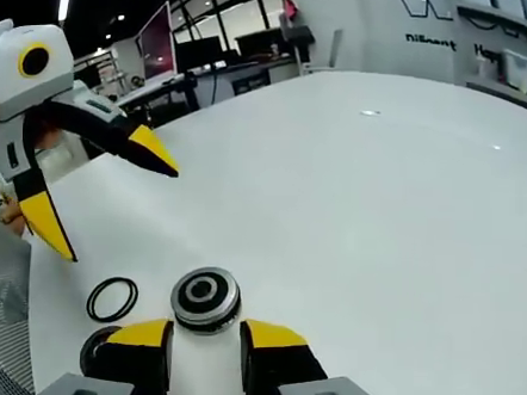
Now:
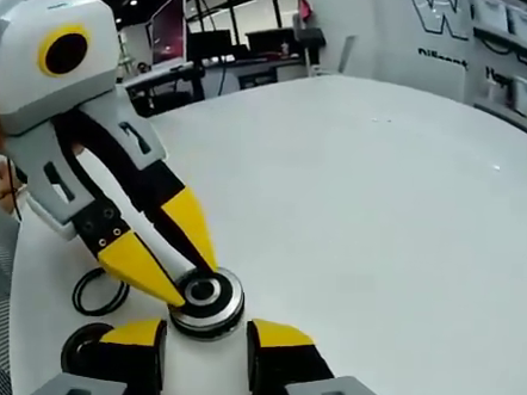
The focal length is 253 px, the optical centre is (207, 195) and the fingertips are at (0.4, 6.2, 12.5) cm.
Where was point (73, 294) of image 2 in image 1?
[87, 303]
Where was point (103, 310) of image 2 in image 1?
[115, 316]
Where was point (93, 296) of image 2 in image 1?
[106, 304]
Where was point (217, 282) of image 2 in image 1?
[213, 280]
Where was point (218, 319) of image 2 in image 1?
[216, 313]
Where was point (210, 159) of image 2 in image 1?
[206, 167]
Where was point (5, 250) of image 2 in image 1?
[18, 270]
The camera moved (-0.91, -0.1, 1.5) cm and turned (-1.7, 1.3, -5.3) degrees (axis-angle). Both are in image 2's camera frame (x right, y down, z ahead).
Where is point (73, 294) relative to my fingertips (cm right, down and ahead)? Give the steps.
Match in image 1: (87, 303)
Lens distortion: large, but it has little effect on this depth
Without the rotation = (87, 303) rotated by (1.7, -1.3, 5.3) degrees = (72, 284)
Disparity in y = 284 − 294 = -10 px
Pixels from centre = 284 − 195 = 89 px
Depth = (focal length × move down − pixels from centre × move ahead) / disparity = (253 × (-0.1) − 89 × 1.5) / (-10) = (-25.3 − 133.5) / (-10) = -158.8 / (-10) = 15.9 cm
Right of the camera ≈ -10.0 cm
Down from the camera ≈ 7.4 cm
From the fingertips = (right, down, depth) − fingertips = (-10.0, 7.4, 15.9) − (0.4, 6.2, 12.5) = (-10.4, 1.2, 3.4) cm
Between the fingers? no
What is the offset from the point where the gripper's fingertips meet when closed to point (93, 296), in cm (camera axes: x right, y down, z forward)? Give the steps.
Match in image 1: (106, 304)
Lens distortion: too large to triangulate
Depth by eye ≈ 16.0 cm
Right of the camera ≈ -8.3 cm
Down from the camera ≈ 7.3 cm
From the fingertips = (right, down, depth) − fingertips = (-8.3, 7.3, 16.0) − (0.4, 6.2, 12.5) = (-8.7, 1.1, 3.5) cm
Between the fingers? no
